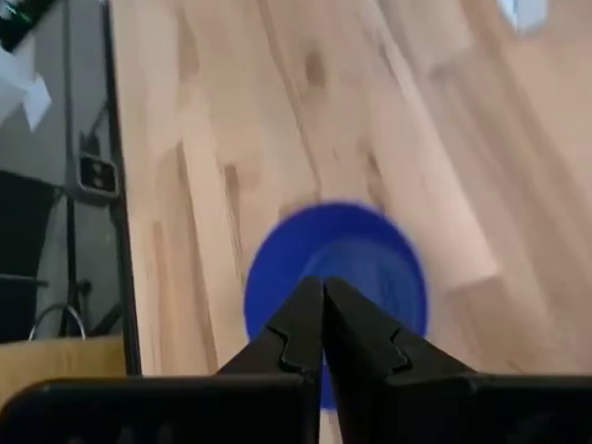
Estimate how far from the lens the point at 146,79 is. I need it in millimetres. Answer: About 468 millimetres.
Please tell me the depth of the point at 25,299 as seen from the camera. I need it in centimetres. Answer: I'd estimate 201.2 centimetres.
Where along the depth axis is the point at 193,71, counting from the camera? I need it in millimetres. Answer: I'd estimate 423 millimetres.
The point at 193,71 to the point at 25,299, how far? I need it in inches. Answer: Around 83.4 inches.
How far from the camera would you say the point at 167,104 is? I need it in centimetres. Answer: The depth is 43.6 centimetres.
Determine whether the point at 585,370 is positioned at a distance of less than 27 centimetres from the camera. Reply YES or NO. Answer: YES
